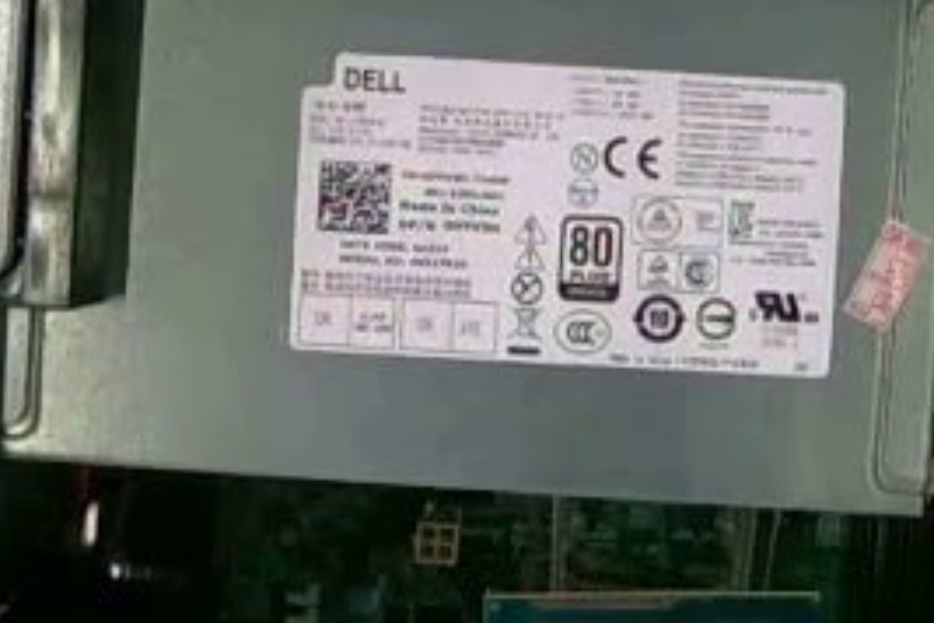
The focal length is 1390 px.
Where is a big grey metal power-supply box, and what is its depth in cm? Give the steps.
Pixel: (491, 218)
Edges: (132, 198), (911, 244)
Size in the image = √((911 - 132)² + (244 - 198)²) = 780 px
Actual size ≈ 11.2 cm
Distance from the camera = focal length × actual size / size in the image = 1390 × 11.2 / 780 = 20.0 cm
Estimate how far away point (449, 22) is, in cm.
19.7
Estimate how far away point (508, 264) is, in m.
0.198
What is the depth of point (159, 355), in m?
0.196
